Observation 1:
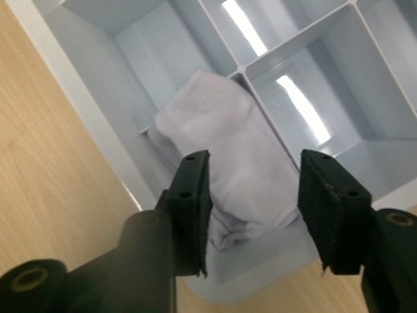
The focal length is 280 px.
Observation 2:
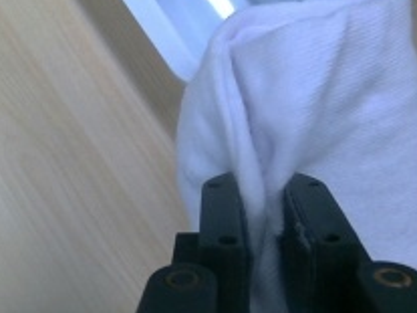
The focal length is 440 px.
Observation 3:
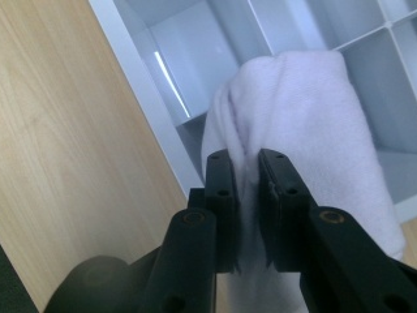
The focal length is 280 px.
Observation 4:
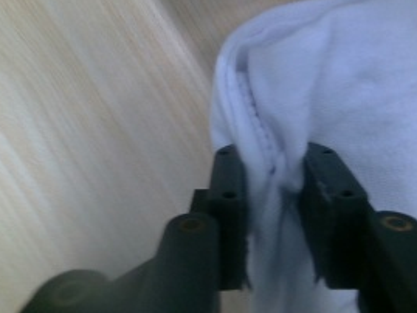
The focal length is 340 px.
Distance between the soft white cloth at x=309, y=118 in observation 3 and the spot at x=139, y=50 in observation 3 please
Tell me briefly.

Around 3.1 inches, point to point.

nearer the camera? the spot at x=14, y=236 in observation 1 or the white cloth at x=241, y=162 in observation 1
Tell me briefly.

Should be the white cloth at x=241, y=162 in observation 1.

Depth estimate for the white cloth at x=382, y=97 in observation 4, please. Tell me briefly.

Roughly 3.9 inches from the viewpoint.

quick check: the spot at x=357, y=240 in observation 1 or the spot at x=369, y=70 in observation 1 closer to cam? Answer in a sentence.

The spot at x=357, y=240 in observation 1 is the nearer one.

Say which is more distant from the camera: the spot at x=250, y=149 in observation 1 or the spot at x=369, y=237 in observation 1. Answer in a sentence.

The spot at x=250, y=149 in observation 1 is more distant.

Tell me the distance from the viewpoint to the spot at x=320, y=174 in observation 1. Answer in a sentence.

That's 3.2 inches.

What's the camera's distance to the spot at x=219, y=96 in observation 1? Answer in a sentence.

It's about 5.1 inches away.

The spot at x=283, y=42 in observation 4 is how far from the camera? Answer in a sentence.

The camera is 3.8 inches from the spot at x=283, y=42 in observation 4.

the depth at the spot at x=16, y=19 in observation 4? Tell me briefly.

Close to 5.0 inches.

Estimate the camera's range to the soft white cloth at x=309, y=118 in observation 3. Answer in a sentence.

The soft white cloth at x=309, y=118 in observation 3 sits about 4.1 inches away.

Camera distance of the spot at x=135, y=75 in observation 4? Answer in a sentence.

The camera is 5.0 inches from the spot at x=135, y=75 in observation 4.

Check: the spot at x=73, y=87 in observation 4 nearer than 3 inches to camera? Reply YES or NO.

NO

